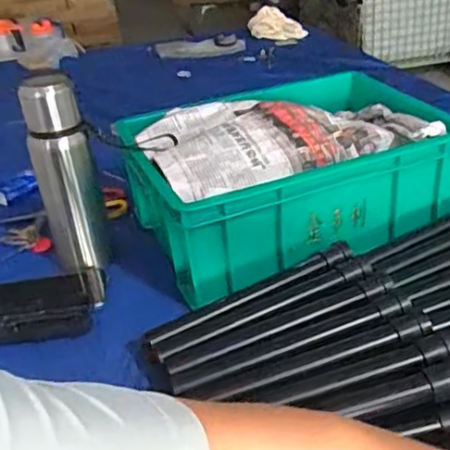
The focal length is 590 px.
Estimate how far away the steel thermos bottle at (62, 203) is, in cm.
72.7
